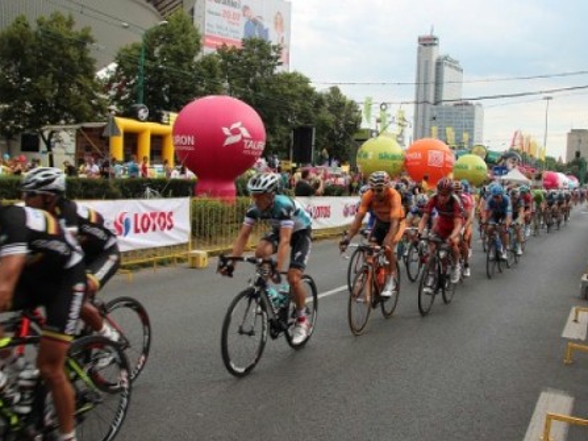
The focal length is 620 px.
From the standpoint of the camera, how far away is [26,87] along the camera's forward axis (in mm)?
37688

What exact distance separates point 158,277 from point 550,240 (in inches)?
637

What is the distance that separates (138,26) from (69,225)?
7536 centimetres

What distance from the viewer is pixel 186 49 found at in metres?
48.3

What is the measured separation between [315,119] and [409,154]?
35604mm

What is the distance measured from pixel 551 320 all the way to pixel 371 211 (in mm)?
2986

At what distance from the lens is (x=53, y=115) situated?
37.9 metres

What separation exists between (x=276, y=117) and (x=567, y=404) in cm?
5513

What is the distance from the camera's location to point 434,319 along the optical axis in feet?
27.8

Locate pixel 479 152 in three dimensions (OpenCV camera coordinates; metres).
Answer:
(17.27, -6.37, 56.86)

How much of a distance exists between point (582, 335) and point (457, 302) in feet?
7.48

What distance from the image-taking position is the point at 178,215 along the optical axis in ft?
41.8

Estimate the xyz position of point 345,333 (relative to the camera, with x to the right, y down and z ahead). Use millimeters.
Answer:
(625, 1374, 7492)

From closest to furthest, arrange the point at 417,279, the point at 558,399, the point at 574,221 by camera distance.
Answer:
the point at 558,399 < the point at 417,279 < the point at 574,221

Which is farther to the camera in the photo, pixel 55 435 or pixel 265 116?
pixel 265 116

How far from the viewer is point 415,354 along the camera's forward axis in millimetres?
6680

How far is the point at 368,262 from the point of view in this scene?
7.62 meters

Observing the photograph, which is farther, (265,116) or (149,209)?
(265,116)

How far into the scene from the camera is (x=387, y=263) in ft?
26.2

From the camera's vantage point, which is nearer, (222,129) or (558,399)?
(558,399)

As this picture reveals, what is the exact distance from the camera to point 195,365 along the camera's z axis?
6046 mm

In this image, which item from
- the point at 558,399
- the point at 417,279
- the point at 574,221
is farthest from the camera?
the point at 574,221

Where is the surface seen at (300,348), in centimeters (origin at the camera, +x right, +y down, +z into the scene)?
(7, 139, 675)
